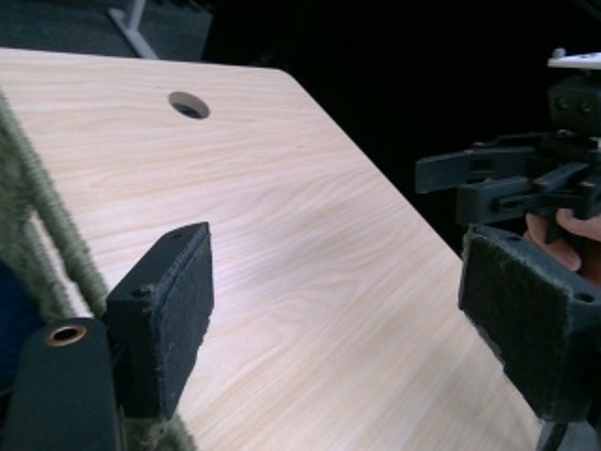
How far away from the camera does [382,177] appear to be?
60.5 centimetres

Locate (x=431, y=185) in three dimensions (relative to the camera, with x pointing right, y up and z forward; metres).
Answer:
(0.095, 0.029, 0.295)

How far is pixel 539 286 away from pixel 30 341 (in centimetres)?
8.6

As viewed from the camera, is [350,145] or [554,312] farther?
[350,145]

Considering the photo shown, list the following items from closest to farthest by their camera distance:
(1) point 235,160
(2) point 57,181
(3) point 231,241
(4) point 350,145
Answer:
(2) point 57,181 → (3) point 231,241 → (1) point 235,160 → (4) point 350,145

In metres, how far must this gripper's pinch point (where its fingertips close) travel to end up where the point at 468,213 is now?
0.152

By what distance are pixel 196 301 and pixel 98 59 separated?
18.13 inches

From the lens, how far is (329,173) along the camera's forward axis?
538mm

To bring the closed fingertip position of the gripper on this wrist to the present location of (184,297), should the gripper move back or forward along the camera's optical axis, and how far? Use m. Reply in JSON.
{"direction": "back", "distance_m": 0.033}

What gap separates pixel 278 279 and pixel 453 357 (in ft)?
0.684

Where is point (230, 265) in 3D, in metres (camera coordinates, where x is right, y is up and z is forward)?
(-0.061, -0.035, 0.357)

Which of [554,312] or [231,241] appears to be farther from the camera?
[231,241]

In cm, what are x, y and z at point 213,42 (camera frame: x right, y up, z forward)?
(-34.3, 72.1, 160.1)

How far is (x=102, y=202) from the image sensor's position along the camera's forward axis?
1.088 ft

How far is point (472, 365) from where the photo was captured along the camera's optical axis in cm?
43.4

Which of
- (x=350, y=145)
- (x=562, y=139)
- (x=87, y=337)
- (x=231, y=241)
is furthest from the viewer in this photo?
(x=350, y=145)

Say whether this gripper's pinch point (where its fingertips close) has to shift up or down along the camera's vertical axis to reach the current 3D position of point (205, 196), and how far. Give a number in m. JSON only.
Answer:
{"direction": "up", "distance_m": 0.036}

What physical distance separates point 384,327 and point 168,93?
1.168 ft

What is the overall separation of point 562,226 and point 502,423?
24.0 centimetres

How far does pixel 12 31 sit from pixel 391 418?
69.31 inches

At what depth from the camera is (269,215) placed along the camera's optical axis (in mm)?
425

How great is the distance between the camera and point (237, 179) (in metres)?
0.437

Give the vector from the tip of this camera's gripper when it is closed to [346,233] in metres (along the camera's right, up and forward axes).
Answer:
(0.043, -0.002, 0.359)

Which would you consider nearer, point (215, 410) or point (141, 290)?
point (141, 290)

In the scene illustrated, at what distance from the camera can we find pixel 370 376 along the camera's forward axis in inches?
13.99

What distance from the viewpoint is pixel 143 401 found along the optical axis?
7.1 centimetres

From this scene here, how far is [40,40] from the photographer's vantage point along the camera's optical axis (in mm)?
1470
